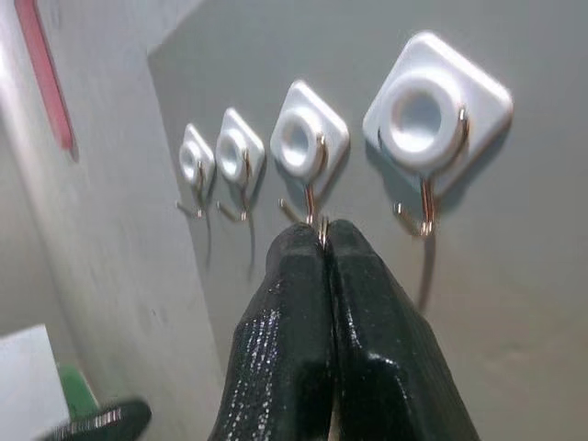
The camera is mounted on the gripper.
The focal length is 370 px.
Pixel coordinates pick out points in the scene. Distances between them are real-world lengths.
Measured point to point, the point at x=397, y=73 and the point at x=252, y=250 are 0.150 m apart.
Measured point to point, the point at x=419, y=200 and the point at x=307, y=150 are 0.059 m apart.
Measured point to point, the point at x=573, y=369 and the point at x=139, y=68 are 0.339 m apart.
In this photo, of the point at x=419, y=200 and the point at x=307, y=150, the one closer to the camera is the point at x=419, y=200.
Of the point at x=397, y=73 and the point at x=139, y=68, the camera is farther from the point at x=139, y=68.
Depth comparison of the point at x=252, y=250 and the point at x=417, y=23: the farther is the point at x=252, y=250.
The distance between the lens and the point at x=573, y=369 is 0.109 m.
